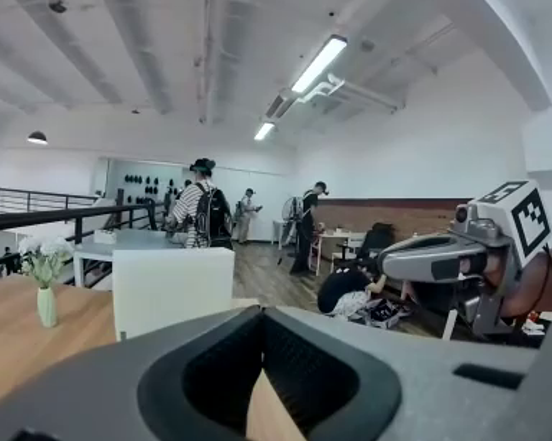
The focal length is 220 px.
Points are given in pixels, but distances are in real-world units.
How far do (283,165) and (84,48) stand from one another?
5463 millimetres

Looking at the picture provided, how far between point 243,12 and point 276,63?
1146 millimetres

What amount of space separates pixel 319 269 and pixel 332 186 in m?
1.887

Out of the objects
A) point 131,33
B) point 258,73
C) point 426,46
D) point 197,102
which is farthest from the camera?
point 197,102

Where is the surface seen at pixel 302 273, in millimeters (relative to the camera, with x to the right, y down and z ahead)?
(492, 978, 3954)

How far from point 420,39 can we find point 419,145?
142.1cm

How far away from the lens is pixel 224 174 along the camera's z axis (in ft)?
18.413

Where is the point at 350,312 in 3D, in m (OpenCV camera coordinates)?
(0.750, 0.930, 2.085)

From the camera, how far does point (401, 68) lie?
2447 mm

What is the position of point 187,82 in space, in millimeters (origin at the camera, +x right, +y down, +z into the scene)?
(-1830, -2906, 3805)

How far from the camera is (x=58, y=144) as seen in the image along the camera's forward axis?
13.574 feet

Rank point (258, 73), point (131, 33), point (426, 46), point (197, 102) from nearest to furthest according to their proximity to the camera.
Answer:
point (426, 46) < point (131, 33) < point (258, 73) < point (197, 102)

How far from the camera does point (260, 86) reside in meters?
3.786

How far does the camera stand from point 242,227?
5.708 metres

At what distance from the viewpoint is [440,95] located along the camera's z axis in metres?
2.263

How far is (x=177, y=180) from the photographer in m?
5.692

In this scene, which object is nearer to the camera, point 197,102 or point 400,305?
point 400,305

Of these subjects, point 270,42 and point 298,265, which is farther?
point 298,265

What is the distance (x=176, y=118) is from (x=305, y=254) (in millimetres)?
4943

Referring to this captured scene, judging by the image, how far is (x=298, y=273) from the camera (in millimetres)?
3930

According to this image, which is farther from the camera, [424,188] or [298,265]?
[298,265]

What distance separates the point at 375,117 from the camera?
11.419ft

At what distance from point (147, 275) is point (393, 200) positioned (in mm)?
3619
